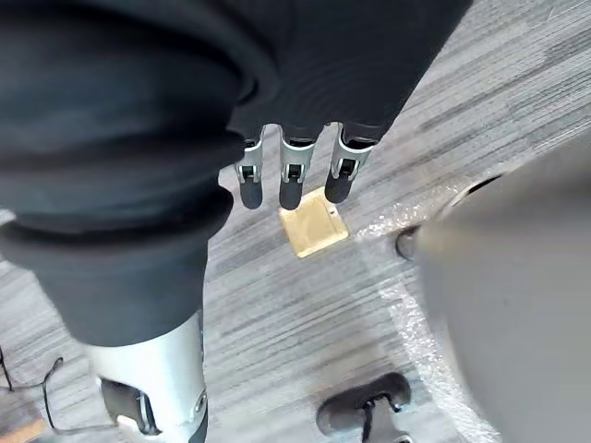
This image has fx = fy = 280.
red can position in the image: can't see any red can
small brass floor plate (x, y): x=312, y=227
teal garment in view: no
